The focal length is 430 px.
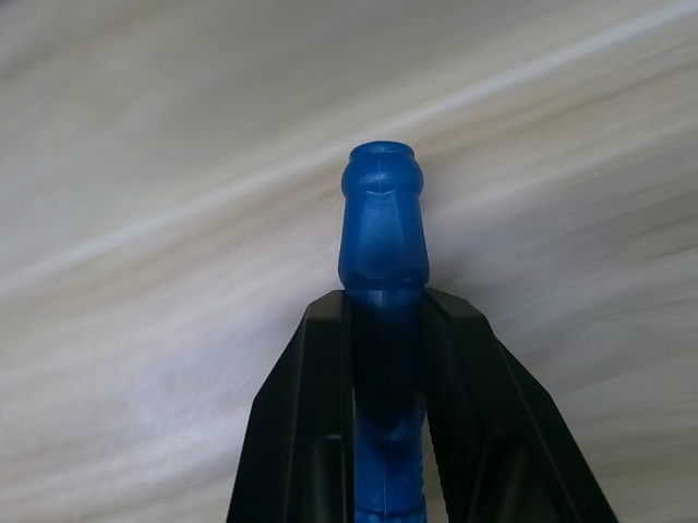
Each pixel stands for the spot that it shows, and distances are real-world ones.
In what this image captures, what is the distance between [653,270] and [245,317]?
0.12 meters

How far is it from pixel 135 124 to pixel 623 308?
177 mm

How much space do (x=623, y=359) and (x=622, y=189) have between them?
0.05 m

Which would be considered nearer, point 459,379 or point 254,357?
point 459,379

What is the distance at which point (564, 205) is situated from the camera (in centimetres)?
12.5

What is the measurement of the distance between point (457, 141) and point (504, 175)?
0.060 feet

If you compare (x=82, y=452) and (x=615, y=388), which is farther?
(x=82, y=452)

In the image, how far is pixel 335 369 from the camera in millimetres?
67

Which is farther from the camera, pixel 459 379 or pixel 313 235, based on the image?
pixel 313 235

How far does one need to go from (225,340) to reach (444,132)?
97 mm

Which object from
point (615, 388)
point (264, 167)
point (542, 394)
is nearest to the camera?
point (542, 394)

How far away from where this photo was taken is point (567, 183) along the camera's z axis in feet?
0.41

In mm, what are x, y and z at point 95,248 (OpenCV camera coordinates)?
(-93, -5, 156)

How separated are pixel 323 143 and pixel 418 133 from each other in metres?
0.03

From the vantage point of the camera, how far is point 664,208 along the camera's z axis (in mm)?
119

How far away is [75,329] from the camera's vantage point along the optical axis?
0.15 metres

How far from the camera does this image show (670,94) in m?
0.12

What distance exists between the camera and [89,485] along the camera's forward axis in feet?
0.47

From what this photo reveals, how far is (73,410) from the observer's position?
14.9 cm

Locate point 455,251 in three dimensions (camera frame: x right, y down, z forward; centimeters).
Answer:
(3.2, -0.4, 12.9)

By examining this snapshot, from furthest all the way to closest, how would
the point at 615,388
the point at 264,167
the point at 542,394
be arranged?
1. the point at 264,167
2. the point at 615,388
3. the point at 542,394

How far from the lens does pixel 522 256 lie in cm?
12.5

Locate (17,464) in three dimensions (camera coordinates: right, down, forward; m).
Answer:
(-0.118, 0.073, 0.152)
